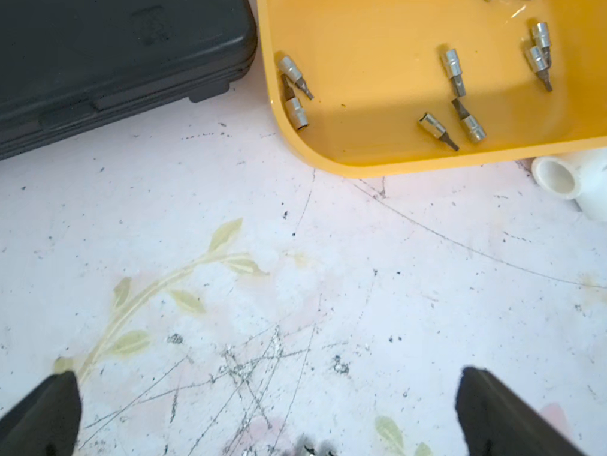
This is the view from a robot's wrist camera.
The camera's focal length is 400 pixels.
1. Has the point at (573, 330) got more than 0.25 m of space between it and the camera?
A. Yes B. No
A. Yes
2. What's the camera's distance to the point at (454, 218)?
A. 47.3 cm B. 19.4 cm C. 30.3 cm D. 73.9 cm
C. 30.3 cm
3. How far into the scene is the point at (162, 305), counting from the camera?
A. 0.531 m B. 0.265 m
B. 0.265 m
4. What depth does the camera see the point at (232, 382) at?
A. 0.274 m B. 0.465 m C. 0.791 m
A. 0.274 m
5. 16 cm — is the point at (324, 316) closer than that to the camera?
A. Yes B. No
B. No
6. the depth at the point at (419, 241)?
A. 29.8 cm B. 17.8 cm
A. 29.8 cm
